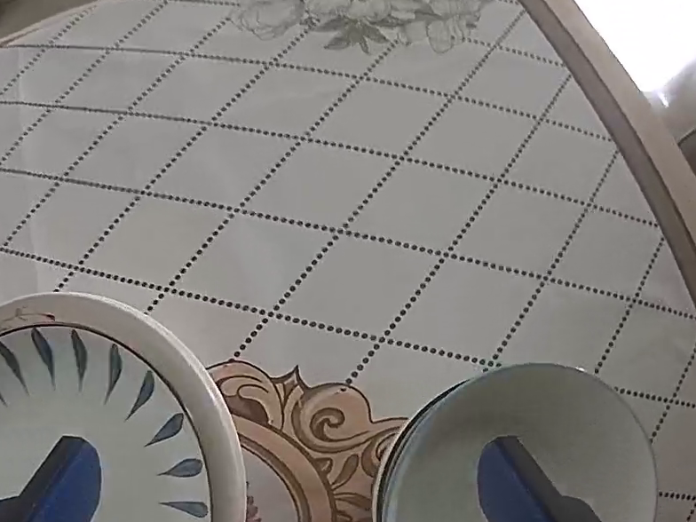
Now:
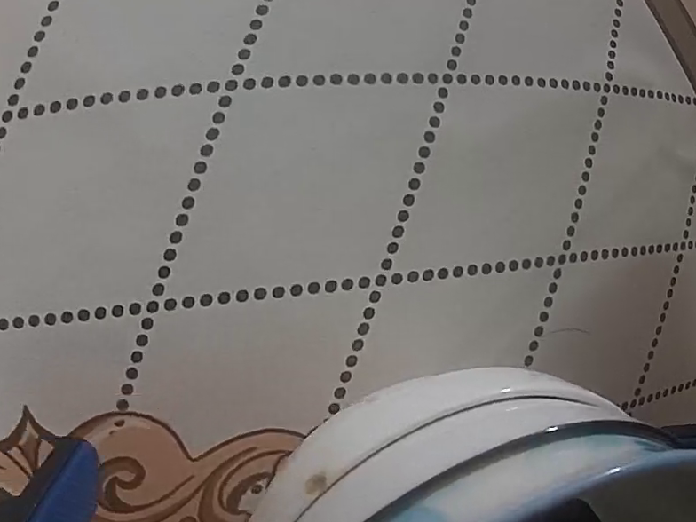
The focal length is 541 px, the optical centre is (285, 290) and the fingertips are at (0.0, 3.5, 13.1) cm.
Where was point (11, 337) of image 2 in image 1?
[306, 330]
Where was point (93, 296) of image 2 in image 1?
[354, 325]
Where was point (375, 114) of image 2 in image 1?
[507, 286]
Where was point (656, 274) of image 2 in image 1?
[649, 411]
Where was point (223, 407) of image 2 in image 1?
[397, 400]
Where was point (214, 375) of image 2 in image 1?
[398, 382]
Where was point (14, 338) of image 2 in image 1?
[307, 331]
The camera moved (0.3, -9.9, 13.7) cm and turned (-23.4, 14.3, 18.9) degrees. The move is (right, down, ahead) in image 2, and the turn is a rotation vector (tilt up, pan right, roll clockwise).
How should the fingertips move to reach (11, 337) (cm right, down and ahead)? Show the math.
Match in image 1: (306, 330)
Lens distortion: noticeable, but triangulation still works here
With the camera's turn undone = (306, 330) rotated by (23.4, -14.3, -18.9) degrees = (141, 117)
Disparity in y = 117 - 337 = -220 px
Pixels from centre = 117 - 290 = -173 px
Depth = (focal length · move down - pixels from centre · move ahead) / disparity = (541 · (-9.9) - (-173) · 13.7) / (-220) = (-5355.9 - (-2370.1)) / (-220) = -2985.8 / (-220) = 13.6 cm
Right of the camera ≈ -7.6 cm
Down from the camera ≈ 1.3 cm
From the fingertips = (right, down, depth) - fingertips = (-7.6, 1.3, 13.6) - (0.0, 3.5, 13.1) = (-7.6, -2.2, 0.5) cm
Between the fingers? no
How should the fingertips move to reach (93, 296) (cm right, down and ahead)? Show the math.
Match in image 1: (354, 325)
Lens distortion: small
With the camera's turn undone = (354, 325) rotated by (23.4, -14.3, -18.9) degrees = (188, 96)
Disparity in y = 96 - 296 = -200 px
Pixels from centre = 96 - 290 = -194 px
Depth = (focal length · move down - pixels from centre · move ahead) / disparity = (541 · (-9.9) - (-194) · 13.7) / (-200) = (-5355.9 - (-2657.8)) / (-200) = -2698.1 / (-200) = 13.5 cm
Right of the camera ≈ -5.0 cm
Down from the camera ≈ 0.2 cm
From the fingertips = (right, down, depth) - fingertips = (-5.0, 0.2, 13.5) - (0.0, 3.5, 13.1) = (-5.0, -3.3, 0.4) cm
Between the fingers? no
